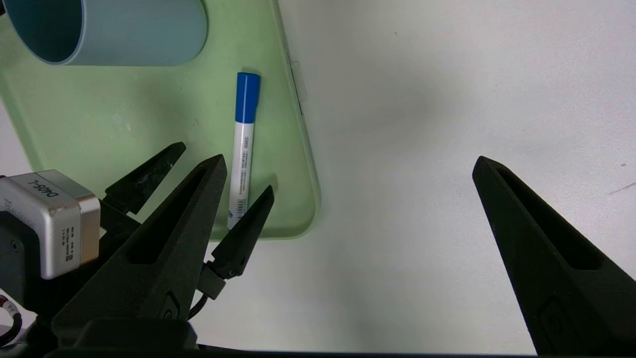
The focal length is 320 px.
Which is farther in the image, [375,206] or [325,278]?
[325,278]

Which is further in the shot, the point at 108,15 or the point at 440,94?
the point at 440,94

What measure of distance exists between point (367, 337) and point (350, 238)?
0.321ft

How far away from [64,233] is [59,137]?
302 mm

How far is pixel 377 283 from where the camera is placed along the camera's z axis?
0.888ft

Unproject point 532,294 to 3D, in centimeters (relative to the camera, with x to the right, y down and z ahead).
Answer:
(5.2, 2.8, 7.8)

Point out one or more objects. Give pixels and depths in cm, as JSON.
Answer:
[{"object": "light-blue cup", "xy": [115, 30], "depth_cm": 18.6}, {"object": "marker", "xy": [242, 148], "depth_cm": 26.7}, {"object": "tray", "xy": [99, 115], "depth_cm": 34.2}]

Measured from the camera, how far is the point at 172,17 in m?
0.221

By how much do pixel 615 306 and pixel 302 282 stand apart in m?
0.262

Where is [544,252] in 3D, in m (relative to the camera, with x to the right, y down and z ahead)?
(0.052, 0.016, 0.074)

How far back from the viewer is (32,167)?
40.1 cm

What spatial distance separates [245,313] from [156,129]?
21.0cm

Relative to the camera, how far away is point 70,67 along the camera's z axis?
1.111 ft

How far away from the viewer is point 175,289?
0.256ft

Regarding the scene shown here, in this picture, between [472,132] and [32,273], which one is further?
[472,132]

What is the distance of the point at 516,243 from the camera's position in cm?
8.6

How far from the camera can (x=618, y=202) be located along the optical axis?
192 millimetres

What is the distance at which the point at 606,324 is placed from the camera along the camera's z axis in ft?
0.192
